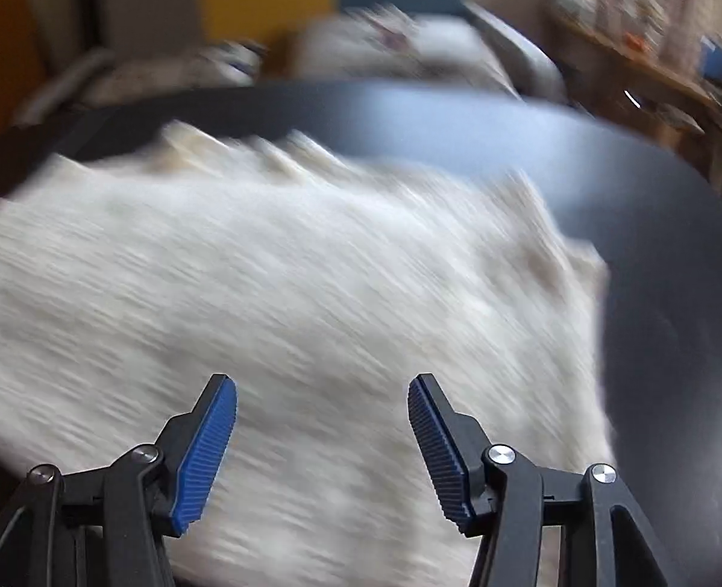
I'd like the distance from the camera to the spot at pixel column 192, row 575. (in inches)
4.2 inches, roughly.
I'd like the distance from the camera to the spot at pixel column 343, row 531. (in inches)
4.9 inches, roughly.
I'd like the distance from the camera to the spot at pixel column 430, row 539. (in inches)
4.8 inches, roughly.
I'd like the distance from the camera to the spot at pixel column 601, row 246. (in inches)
8.8 inches, roughly.
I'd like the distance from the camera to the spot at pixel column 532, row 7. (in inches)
37.2 inches, roughly.
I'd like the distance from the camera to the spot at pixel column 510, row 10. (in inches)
38.2 inches, roughly.
